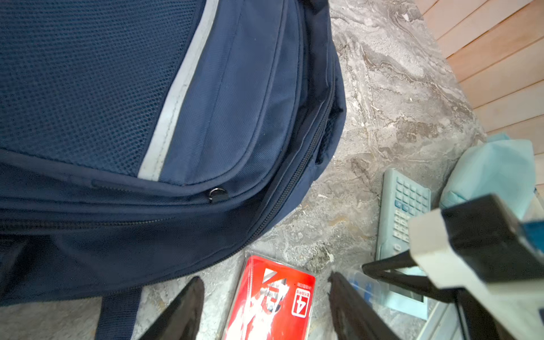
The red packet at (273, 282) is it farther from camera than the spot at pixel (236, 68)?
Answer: yes
